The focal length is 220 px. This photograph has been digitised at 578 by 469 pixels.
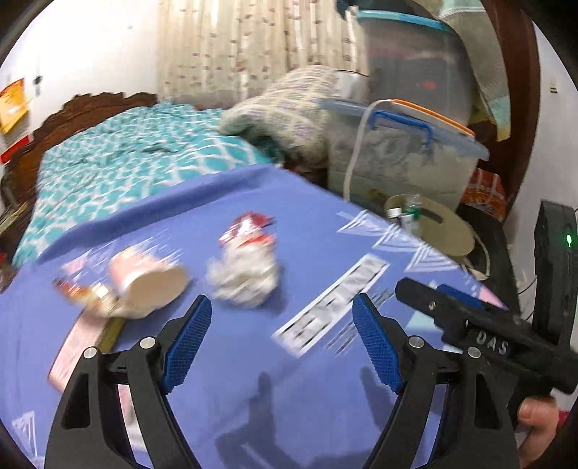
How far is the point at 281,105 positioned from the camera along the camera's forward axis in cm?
59.2

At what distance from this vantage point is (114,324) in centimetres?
17.6

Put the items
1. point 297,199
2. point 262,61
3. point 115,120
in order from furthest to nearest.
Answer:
point 115,120 → point 262,61 → point 297,199

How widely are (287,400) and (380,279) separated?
0.178m

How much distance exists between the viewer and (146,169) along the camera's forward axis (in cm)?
66.9

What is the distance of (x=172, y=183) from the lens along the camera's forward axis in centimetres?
49.0

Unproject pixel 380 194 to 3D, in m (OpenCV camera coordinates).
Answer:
(0.271, -0.132, 0.572)

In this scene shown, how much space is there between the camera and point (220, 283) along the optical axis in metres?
0.228

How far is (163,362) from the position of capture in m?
0.063

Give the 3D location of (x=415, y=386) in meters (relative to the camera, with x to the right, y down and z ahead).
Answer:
(0.041, 0.046, 0.049)

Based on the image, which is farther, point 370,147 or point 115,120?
point 115,120

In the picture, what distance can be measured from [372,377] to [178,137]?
118.5 centimetres

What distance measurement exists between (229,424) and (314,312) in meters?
0.141

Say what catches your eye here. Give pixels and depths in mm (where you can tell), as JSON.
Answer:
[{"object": "red wrapper", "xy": [249, 226]}, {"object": "tipped paper cup", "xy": [152, 285], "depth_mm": 197}, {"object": "crumpled white paper wad", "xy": [245, 278], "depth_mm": 212}, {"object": "counter", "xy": [289, 379], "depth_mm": 165}]

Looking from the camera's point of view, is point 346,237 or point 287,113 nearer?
point 346,237

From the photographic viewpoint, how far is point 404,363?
0.205ft

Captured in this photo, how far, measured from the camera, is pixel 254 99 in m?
0.642

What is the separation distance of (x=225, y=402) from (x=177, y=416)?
0.153 feet
